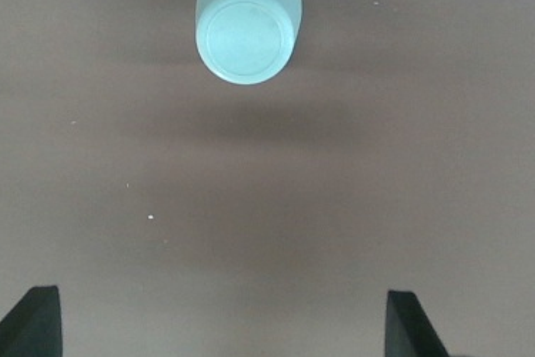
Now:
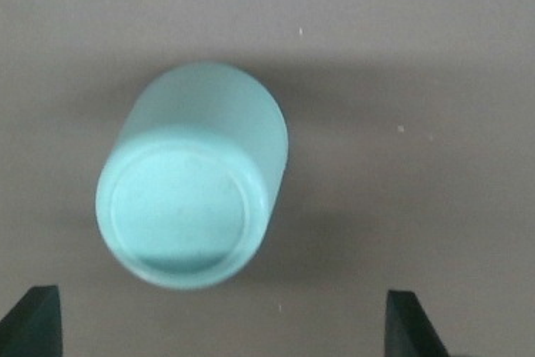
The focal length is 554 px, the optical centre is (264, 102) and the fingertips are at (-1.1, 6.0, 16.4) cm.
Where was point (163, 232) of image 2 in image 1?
[234, 51]
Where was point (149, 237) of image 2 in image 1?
[226, 53]
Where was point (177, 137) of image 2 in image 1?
out of view
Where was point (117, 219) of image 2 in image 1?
[210, 42]
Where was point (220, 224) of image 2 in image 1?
[267, 48]
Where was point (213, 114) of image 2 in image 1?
out of view
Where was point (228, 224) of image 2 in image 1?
[271, 48]
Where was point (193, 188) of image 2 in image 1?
[253, 26]
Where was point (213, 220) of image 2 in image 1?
[263, 45]
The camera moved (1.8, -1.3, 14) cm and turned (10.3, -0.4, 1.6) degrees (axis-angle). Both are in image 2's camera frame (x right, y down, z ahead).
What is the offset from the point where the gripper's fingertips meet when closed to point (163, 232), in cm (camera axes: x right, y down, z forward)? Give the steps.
Same point in image 1: (234, 51)
Lens distortion: small
Without the rotation = (234, 51) rotated by (-10.3, 0.4, -1.6) degrees = (238, 152)
Disparity in y = 152 − 232 = -80 px
Pixels from centre = 152 − 102 = 50 px
Depth = (focal length × move down − pixels from centre × move ahead) ÷ disparity = (554 × (-1.3) − 50 × 14) ÷ (-80) = (-720.2 − 700) ÷ (-80) = -1420.2 ÷ (-80) = 17.8 cm
Right of the camera = (x − centre x) × depth ÷ focal length = (163 − 264) × 17.8 ÷ 554 = -3.2 cm
Down from the camera = (y − centre y) × depth ÷ focal length = (232 − 102) × 17.8 ÷ 554 = 4.2 cm
Offset = (right, down, depth) − fingertips = (-3.2, 4.2, 17.8) − (-1.1, 6.0, 16.4) = (-2.1, -1.8, 1.4) cm
If I closed now, would that point be between the fingertips? no
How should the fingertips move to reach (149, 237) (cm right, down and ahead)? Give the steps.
Same point in image 1: (226, 53)
Lens distortion: small
Without the rotation = (226, 53) rotated by (-10.3, 0.4, -1.6) degrees = (230, 154)
Disparity in y = 154 − 237 = -83 px
Pixels from centre = 154 − 102 = 52 px
Depth = (focal length × move down − pixels from centre × move ahead) ÷ disparity = (554 × (-1.3) − 52 × 14) ÷ (-83) = (-720.2 − 728) ÷ (-83) = -1448.2 ÷ (-83) = 17.4 cm
Right of the camera = (x − centre x) × depth ÷ focal length = (149 − 264) × 17.4 ÷ 554 = -3.6 cm
Down from the camera = (y − centre y) × depth ÷ focal length = (237 − 102) × 17.4 ÷ 554 = 4.2 cm
Offset = (right, down, depth) − fingertips = (-3.6, 4.2, 17.4) − (-1.1, 6.0, 16.4) = (-2.5, -1.8, 1.0) cm
If I closed now, would that point be between the fingertips? maybe
